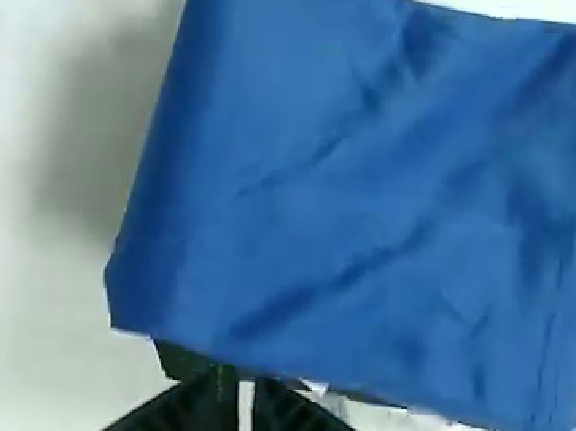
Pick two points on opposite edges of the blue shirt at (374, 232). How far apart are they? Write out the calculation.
Real size ≈ 14.6 cm
Opposite edges: (330, 386), (440, 7)
Size in pixels = √((440 − 330)² + (386 − 7)²) = 395 px
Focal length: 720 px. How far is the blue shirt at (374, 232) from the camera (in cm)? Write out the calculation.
Depth = focal length × real size / size in pixels = 720 × 14.6 / 395 = 26.6 cm
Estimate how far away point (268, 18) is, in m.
0.247
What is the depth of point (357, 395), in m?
0.281
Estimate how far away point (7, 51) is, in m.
0.286
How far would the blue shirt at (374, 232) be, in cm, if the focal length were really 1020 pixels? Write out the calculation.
Depth = focal length × real size / size in pixels = 1020 × 14.6 / 395 = 37.7 cm
